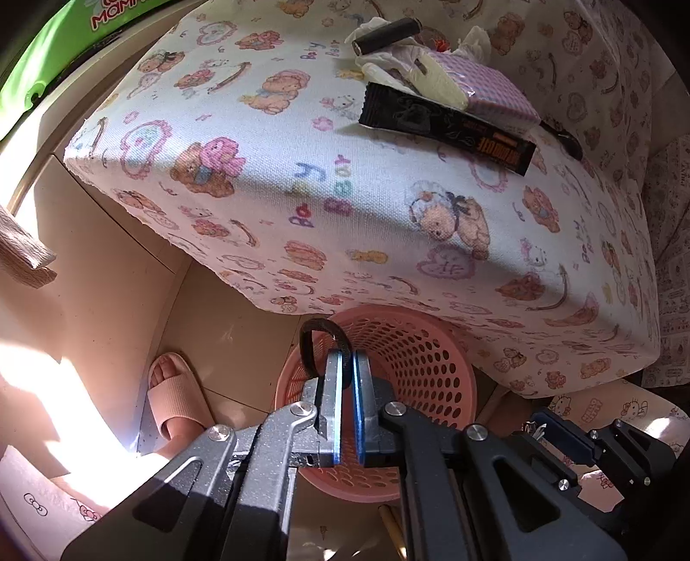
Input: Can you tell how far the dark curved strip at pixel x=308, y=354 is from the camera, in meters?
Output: 0.144
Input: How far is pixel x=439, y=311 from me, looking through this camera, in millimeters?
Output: 212
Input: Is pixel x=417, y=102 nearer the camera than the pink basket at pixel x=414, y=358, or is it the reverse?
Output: pixel x=417, y=102
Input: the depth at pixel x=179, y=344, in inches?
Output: 17.4
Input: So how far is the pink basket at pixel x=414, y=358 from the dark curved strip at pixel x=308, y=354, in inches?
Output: 11.7
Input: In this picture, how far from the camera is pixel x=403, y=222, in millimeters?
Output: 92
